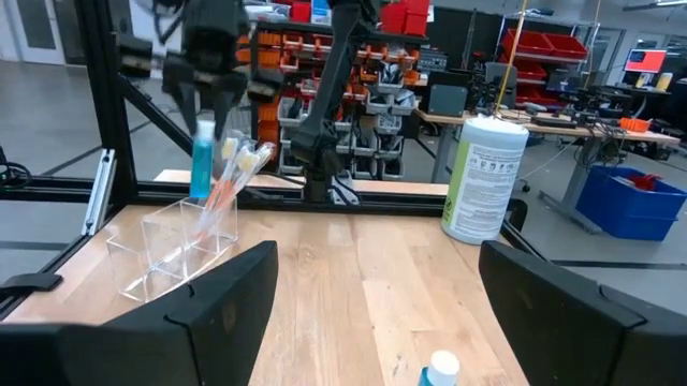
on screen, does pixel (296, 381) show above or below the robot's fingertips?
Below.
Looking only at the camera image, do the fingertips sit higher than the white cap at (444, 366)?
Yes.
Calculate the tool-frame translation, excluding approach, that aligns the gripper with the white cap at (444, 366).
6.9 centimeters to the right, 17.0 centimeters down.
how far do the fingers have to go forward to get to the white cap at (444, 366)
11.3 centimeters.
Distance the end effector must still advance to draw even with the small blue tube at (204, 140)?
28.3 centimeters.
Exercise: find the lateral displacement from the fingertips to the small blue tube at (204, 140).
16.8 centimeters to the left.
